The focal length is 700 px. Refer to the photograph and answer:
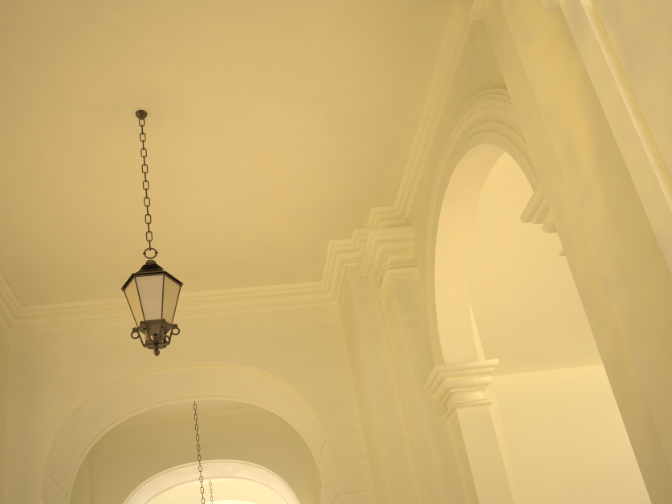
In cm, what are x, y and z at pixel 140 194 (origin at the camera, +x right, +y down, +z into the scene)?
(-214, -61, 786)

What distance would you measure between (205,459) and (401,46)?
9090 millimetres

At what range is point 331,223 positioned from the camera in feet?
29.2

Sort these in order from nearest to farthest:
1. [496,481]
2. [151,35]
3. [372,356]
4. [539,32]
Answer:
[539,32] → [151,35] → [496,481] → [372,356]

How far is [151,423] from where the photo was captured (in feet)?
43.7

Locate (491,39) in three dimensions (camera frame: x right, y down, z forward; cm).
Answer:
(109, -147, 524)

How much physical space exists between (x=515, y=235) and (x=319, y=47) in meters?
4.63

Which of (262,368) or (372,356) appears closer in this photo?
(372,356)

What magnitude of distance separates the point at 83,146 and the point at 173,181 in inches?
39.9

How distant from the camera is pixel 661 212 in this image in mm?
2123

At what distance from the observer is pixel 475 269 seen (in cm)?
1070

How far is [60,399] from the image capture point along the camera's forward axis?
8863 millimetres

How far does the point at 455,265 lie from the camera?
7479 millimetres

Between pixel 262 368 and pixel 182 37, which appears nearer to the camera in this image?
pixel 182 37

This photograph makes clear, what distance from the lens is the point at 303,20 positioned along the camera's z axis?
20.9 feet

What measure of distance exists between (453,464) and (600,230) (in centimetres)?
449

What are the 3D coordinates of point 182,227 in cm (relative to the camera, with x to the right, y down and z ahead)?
(-182, -28, 847)

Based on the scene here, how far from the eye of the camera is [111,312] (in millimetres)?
9505

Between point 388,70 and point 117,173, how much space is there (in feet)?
9.71

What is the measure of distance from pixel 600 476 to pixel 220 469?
25.2ft

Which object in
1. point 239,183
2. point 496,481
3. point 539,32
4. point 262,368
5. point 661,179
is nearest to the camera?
point 661,179

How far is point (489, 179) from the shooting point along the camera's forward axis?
8864 millimetres

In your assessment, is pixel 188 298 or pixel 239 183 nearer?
pixel 239 183
